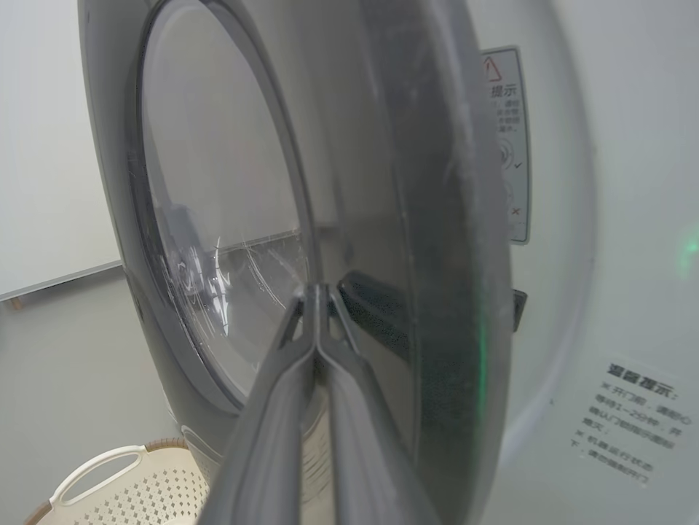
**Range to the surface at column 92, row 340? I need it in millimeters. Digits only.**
848

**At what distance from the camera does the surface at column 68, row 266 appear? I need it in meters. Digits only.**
1.036

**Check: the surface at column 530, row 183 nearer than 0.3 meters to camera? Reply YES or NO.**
YES.

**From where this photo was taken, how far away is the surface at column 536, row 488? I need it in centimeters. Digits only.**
17.6

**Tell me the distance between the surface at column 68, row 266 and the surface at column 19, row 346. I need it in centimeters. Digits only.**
31.6

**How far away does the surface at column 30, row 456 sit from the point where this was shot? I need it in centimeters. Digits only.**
53.2

